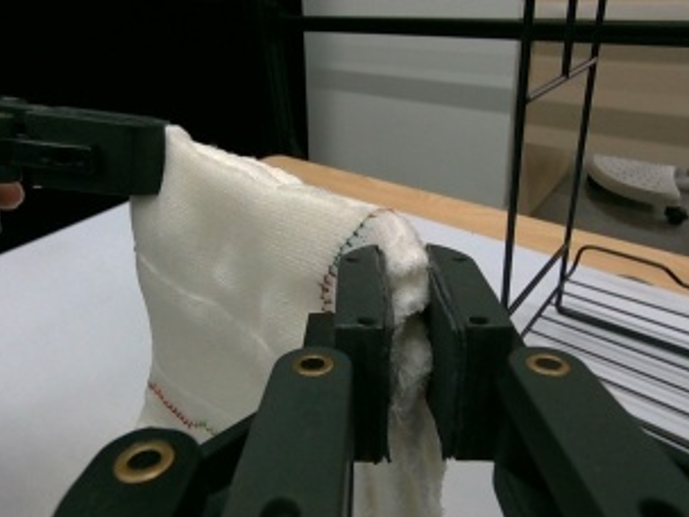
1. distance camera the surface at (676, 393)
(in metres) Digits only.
0.311
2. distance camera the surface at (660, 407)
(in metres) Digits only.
0.303
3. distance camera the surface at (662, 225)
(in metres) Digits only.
1.642
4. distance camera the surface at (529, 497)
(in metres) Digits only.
0.066
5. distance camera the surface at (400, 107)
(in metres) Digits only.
1.707
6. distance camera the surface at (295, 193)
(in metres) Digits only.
0.131
